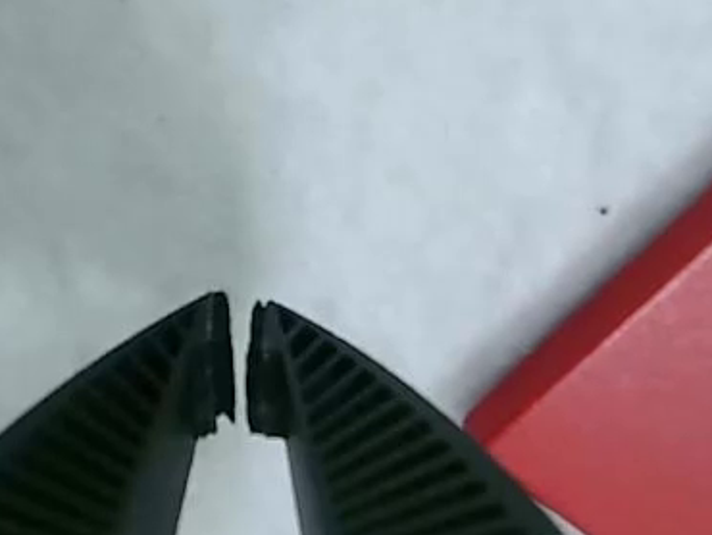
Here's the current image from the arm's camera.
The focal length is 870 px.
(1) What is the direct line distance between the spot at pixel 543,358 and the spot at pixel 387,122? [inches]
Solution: 1.7 in
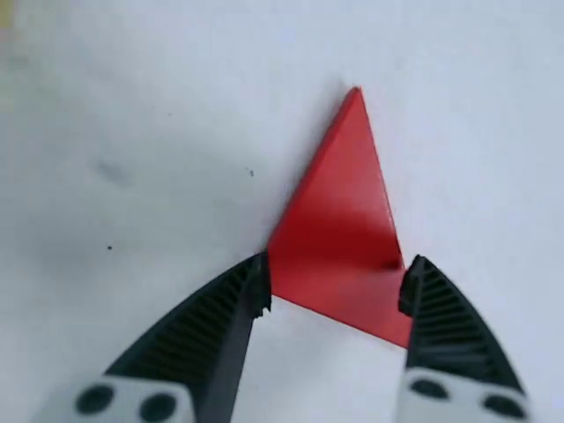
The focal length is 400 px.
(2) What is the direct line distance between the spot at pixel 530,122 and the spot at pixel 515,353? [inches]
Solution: 3.4 in
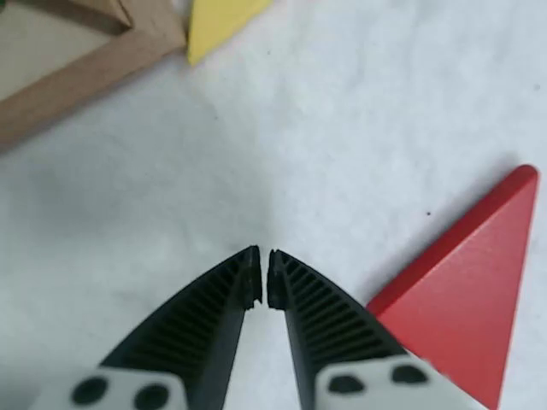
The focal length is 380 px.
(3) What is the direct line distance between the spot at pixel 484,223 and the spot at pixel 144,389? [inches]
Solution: 4.1 in
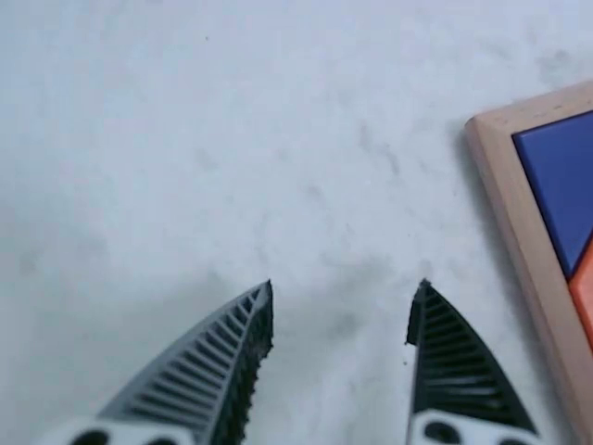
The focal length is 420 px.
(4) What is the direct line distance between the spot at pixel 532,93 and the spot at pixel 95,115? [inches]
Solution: 6.5 in
